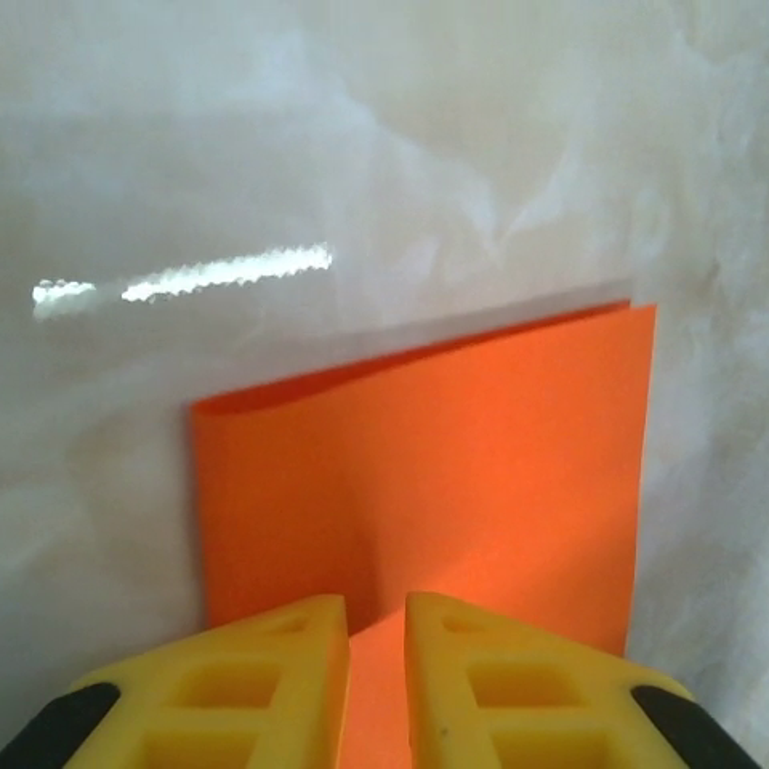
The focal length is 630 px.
**Question:** what depth is the orange paper near (x=468, y=468) at
In millimetres, please. Number only.
**Answer:** 102

**Question:** Which way to the orange paper near (x=468, y=468) from the tool tip, left or right?
**Answer:** right

**Question:** Give the up/down error between the gripper's forward axis and the orange paper near (x=468, y=468), measured in the wrist camera view. In millimetres, please.
**Answer:** up by 16

